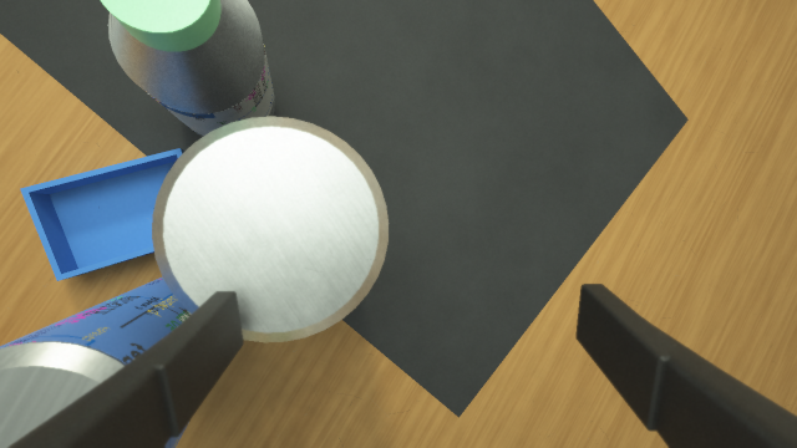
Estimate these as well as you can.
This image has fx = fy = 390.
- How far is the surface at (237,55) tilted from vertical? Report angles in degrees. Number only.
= 28
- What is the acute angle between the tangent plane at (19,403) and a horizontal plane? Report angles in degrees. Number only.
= 0
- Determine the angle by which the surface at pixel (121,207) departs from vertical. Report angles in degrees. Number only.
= 90
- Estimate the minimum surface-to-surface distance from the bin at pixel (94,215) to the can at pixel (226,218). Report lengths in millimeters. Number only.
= 6
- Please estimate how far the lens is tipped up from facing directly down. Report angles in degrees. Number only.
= 14
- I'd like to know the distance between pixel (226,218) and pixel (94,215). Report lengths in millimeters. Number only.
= 146
